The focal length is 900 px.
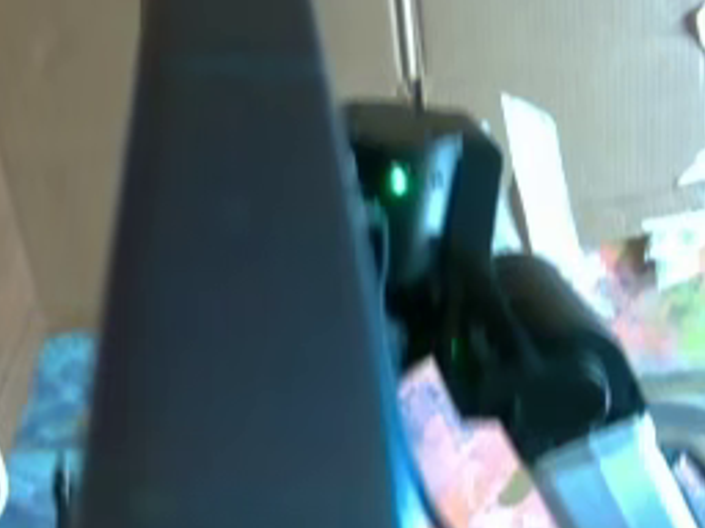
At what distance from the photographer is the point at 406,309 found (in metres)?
0.382

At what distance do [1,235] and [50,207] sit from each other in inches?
3.92

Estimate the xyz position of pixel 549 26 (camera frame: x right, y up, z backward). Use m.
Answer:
(0.191, 0.240, -0.960)

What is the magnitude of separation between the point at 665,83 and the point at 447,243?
0.712m

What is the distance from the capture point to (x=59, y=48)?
0.864 m

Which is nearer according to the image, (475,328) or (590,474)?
(475,328)

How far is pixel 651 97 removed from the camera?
3.325 ft

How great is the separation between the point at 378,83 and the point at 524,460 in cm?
59.6

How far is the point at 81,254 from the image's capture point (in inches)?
37.55

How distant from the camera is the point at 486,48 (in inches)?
37.50

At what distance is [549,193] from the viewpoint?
3.377 ft

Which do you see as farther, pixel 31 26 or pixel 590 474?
pixel 31 26

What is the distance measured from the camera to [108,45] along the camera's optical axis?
872mm

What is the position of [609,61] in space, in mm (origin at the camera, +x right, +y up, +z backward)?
(255, 207, -989)

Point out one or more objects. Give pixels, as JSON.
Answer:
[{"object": "phone", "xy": [229, 290]}]

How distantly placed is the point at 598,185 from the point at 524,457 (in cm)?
67.7

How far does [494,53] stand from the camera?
95.7 cm
